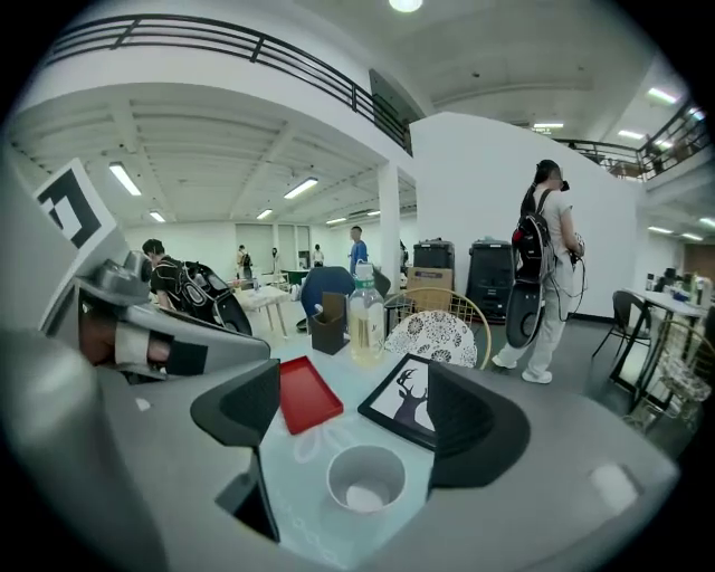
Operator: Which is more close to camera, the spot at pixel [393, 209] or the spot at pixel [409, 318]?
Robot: The spot at pixel [409, 318]
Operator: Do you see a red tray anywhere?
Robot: Yep
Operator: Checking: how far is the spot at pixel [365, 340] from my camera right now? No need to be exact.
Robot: ~0.4 m
